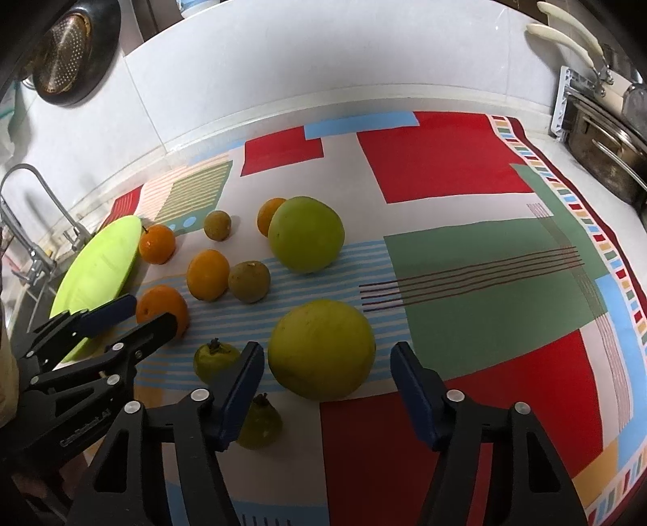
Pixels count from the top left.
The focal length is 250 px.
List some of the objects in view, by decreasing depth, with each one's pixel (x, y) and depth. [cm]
- brown kiwi: [217, 225]; 19.8 cm
- orange fruit: [157, 244]; 19.3 cm
- orange fruit: [268, 210]; 18.4 cm
- orange fruit: [207, 274]; 15.8 cm
- brown kiwi: [249, 281]; 15.3 cm
- yellow-green pomelo: [305, 234]; 14.3 cm
- yellow-green pomelo: [322, 350]; 9.6 cm

